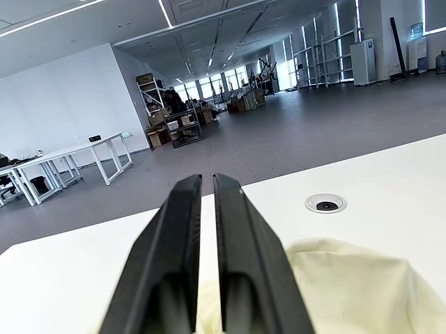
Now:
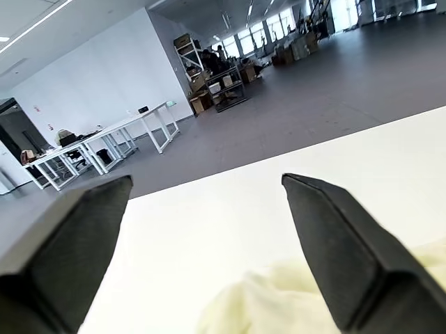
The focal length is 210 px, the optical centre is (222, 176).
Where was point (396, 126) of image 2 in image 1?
[288, 180]
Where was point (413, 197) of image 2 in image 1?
[278, 236]
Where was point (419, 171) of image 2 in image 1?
[288, 216]
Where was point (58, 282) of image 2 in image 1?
on the gripper
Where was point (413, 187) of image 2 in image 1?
[281, 228]
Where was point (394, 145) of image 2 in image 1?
[281, 195]
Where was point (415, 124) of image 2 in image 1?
[299, 180]
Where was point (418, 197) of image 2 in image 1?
[281, 236]
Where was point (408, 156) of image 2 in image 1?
[286, 204]
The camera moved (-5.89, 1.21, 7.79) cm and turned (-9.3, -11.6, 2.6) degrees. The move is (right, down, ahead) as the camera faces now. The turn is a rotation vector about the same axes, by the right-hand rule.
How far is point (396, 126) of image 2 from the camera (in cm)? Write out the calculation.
Match in image 1: (288, 180)
Lens distortion: small
Corrected for the turn = (288, 180) rotated by (9.3, 11.6, -2.6) degrees = (339, 140)
Disparity in x = 339 - 396 = -57 px
Pixels from centre = 339 - 222 = 117 px
Depth = (focal length * move right - pixels from centre * move ahead) / disparity = (210 * (-5.89) - 117 * 7.79) / (-57) = (-1236.9 - 911.43) / (-57) = -2148.33 / (-57) = 37.7 cm
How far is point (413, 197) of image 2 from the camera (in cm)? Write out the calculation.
Match in image 1: (278, 236)
Lens distortion: small
Corrected for the turn = (278, 236) rotated by (9.3, 11.6, -2.6) degrees = (326, 200)
Disparity in x = 326 - 413 = -87 px
Pixels from centre = 326 - 222 = 104 px
Depth = (focal length * move right - pixels from centre * move ahead) / disparity = (210 * (-5.89) - 104 * 7.79) / (-87) = (-1236.9 - 810.16) / (-87) = -2047.06 / (-87) = 23.5 cm
